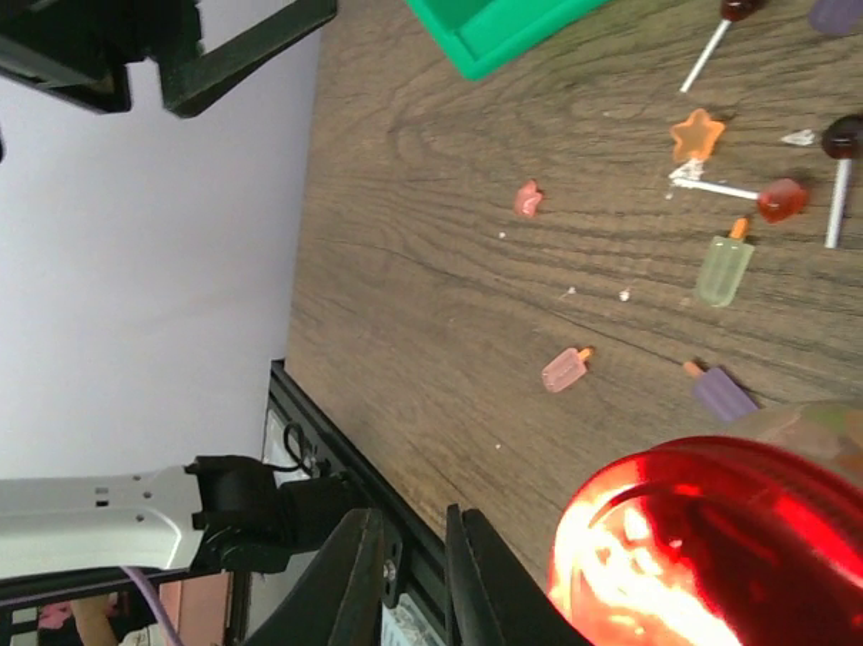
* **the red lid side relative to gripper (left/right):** Right.
